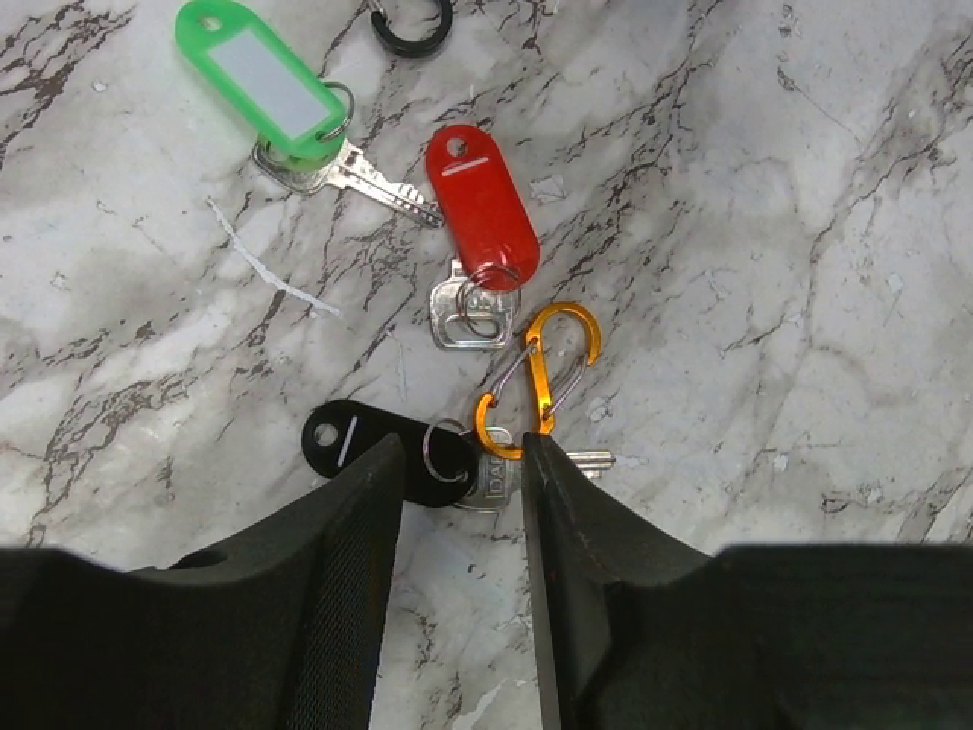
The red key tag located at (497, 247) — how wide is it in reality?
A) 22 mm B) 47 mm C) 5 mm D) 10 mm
A)
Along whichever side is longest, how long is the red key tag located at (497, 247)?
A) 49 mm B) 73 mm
A)
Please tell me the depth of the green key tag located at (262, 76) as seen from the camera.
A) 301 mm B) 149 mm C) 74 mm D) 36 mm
B)
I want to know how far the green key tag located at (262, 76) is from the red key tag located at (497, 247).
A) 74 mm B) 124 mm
A)
